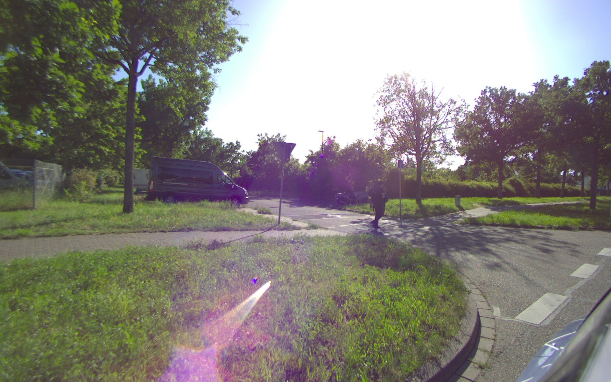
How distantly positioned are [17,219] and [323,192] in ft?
87.2

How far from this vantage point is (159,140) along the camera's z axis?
101 ft

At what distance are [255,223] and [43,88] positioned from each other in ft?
24.2

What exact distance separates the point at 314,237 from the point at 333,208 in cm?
1285

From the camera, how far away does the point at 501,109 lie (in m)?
29.5

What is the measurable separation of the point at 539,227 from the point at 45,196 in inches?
761

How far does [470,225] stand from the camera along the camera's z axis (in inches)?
500

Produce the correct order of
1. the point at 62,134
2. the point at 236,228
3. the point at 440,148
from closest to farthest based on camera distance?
the point at 236,228
the point at 62,134
the point at 440,148

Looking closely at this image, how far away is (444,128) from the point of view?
23591 mm

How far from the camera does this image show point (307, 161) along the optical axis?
3602 cm

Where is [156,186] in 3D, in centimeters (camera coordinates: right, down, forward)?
(-793, -3, 1733)

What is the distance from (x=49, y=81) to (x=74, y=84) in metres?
0.25

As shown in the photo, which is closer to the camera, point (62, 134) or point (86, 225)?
point (86, 225)

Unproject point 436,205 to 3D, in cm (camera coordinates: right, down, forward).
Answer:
(820, 105, 1919)

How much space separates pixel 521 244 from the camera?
8.40 meters

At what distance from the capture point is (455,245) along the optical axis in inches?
332

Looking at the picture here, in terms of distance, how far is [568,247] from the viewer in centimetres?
810

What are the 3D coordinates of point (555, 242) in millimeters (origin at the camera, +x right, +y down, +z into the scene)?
(7161, 1493, 8901)

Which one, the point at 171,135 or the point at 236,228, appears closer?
the point at 236,228

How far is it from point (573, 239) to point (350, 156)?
23.2 metres

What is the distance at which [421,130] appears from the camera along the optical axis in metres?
21.5

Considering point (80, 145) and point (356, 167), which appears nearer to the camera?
point (80, 145)

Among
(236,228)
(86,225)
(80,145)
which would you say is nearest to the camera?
(86,225)
